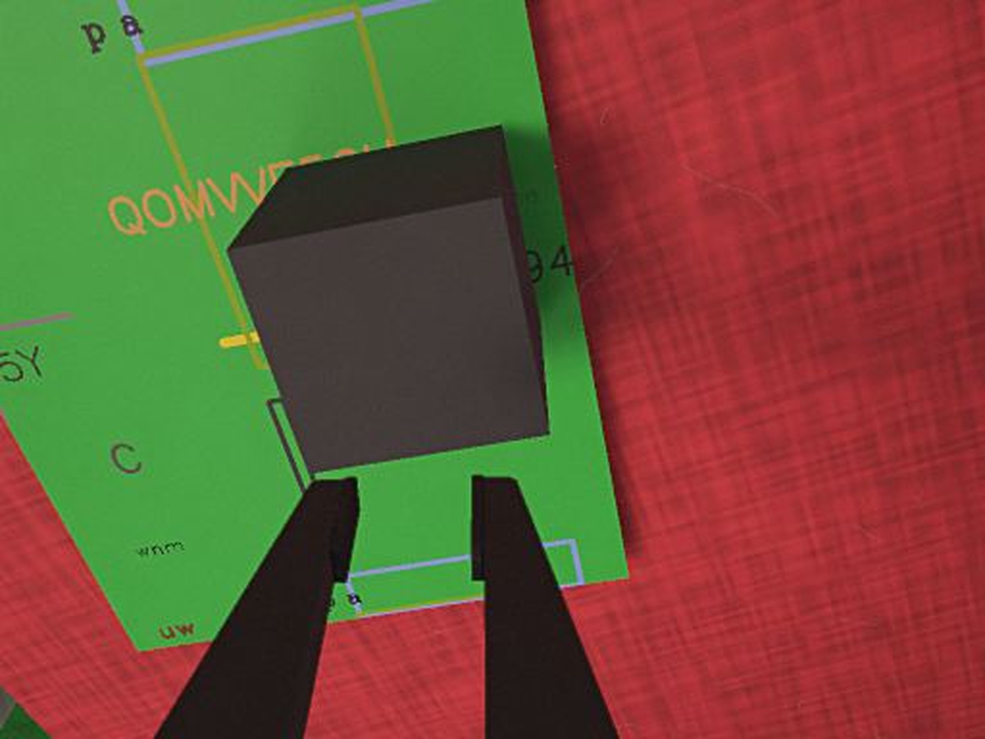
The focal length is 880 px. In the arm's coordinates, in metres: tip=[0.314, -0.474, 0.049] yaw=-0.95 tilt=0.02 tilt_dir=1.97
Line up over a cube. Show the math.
Cube: pixel (397, 301)
Spot straight below the gripper: (438, 328)
Gap right in the image ≈ -0.007 m
Gap up in the image ≈ 0.006 m
Image right, in the arm's axes = (cos(yaw), sin(yaw)) = (cos(-0.95), sin(-0.95)) = (0.582, -0.813)
Image up, in the arm's axes = (-sin(yaw), cos(yaw)) = (0.813, 0.582)
Move = gap right · image right + gap up · image up = -0.007 · (0.582, -0.813) + 0.006 · (0.813, 0.582) = (0.001, 0.009) m
Goal = tip + move = (0.314, -0.474) + (0.001, 0.009) = (0.315, -0.465) m
Length of the move = √(0.001² + 0.009²) = 0.009 m
Lined up already (within 0.02 m)? 0.009 < 0.02, so yes
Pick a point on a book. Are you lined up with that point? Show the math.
Book: pixel (170, 330)
Spot straight below the gripper: (438, 328)
Gap right in the image ≈ -0.071 m
Gap up in the image ≈ -0.025 m
Image right, in the arm's axes = (cos(yaw), sin(yaw)) = (cos(-0.95), sin(-0.95)) = (0.582, -0.813)
Image up, in the arm's axes = (-sin(yaw), cos(yaw)) = (0.813, 0.582)
Move = gap right · image right + gap up · image up = -0.071 · (0.582, -0.813) + (-0.025) · (0.813, 0.582) = (-0.062, 0.043) m
Goal = tip + move = (0.314, -0.474) + (-0.062, 0.043) = (0.252, -0.431) m
Length of the move = √((-0.062)² + 0.043²) = 0.075 m
Lined up (within 0.02 m)? 0.075 ≥ 0.02, so no
